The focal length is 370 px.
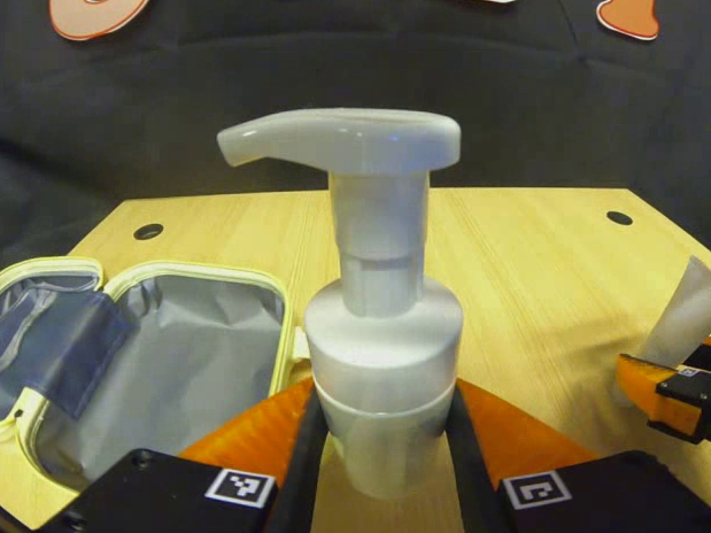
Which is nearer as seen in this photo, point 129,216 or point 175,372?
point 175,372

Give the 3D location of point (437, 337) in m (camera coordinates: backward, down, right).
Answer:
(-0.094, 0.021, 0.021)

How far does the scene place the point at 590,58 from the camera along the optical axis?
446 millimetres

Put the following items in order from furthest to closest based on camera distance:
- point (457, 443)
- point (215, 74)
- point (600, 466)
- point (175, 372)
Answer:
point (215, 74)
point (175, 372)
point (457, 443)
point (600, 466)

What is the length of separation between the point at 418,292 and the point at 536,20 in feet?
1.98

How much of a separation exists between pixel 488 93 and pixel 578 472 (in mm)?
612

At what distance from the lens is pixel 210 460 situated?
85mm

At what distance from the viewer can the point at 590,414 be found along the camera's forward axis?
0.28 metres

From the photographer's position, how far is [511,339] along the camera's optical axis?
1.216ft

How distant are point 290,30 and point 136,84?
0.28m

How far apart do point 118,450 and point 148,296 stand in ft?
0.68

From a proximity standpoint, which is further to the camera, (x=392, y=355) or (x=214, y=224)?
(x=214, y=224)

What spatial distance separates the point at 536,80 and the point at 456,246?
0.36 m

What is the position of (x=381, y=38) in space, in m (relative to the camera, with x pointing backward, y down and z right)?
(-0.440, -0.376, 0.032)

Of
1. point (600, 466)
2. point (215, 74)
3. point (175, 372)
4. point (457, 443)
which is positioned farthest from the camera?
point (215, 74)

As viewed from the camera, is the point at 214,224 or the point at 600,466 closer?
the point at 600,466

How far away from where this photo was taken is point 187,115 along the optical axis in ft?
1.71

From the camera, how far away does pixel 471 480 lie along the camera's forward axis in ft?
0.25

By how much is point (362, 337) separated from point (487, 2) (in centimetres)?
58.0

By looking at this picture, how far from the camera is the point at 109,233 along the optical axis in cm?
56.8

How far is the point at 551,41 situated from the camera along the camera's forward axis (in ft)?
1.43

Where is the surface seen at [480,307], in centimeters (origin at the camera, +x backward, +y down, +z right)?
(-41.5, 5.7, 14.7)

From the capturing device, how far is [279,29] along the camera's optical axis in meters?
0.43
